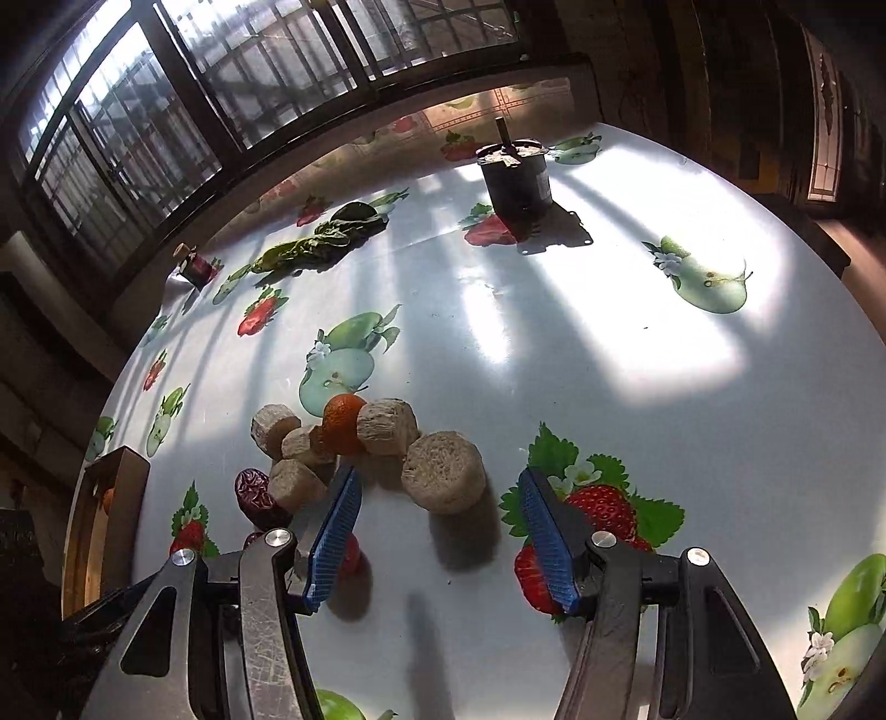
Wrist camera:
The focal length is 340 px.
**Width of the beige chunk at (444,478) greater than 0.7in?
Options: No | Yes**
Yes

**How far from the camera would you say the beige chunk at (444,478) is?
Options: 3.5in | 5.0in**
5.0in

